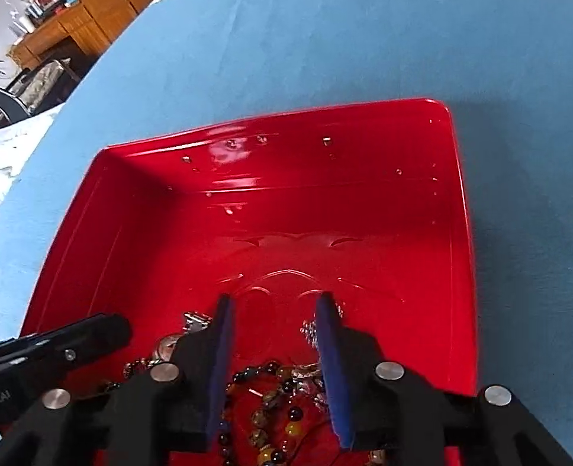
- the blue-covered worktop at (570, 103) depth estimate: 20.7 cm.
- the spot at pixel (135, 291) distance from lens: 25.7 cm.
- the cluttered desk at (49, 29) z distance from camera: 199.7 cm.
